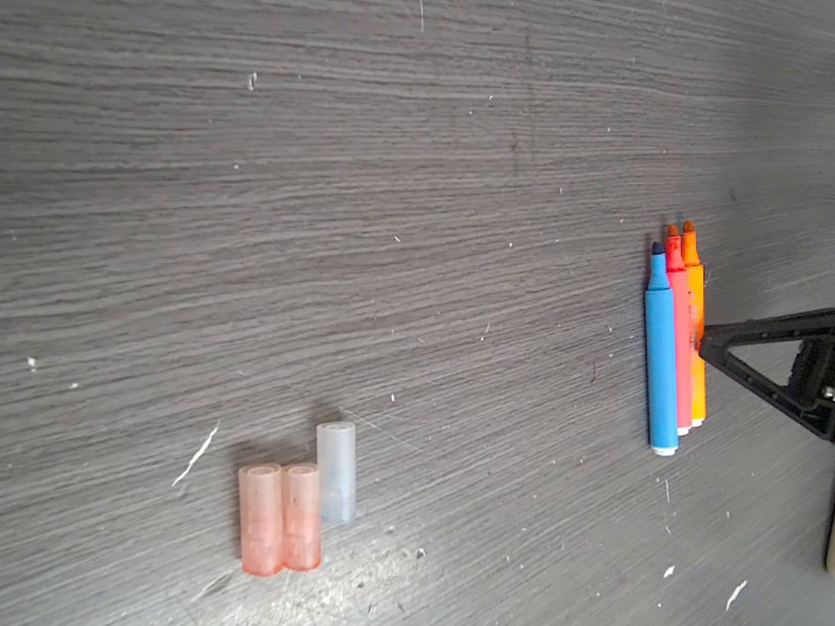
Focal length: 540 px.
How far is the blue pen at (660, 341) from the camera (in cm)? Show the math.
Actual size ≈ 12.0 cm
Edges: (658, 248), (664, 455)
Size in pixels = sqrt((664 - 658)^2 + (455 - 248)^2) = 207 px
Depth = focal length * actual size / size in pixels = 540 * 12.0 / 207 = 31.3 cm
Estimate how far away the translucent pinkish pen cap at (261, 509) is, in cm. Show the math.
Actual size ≈ 3.9 cm
Edges: (260, 464), (264, 576)
Size in pixels = sqrt((264 - 260)^2 + (576 - 464)^2) = 112 px
Depth = focal length * actual size / size in pixels = 540 * 3.9 / 112 = 18.8 cm
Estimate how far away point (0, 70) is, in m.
0.150
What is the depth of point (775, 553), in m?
0.474
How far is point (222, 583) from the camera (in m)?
0.201
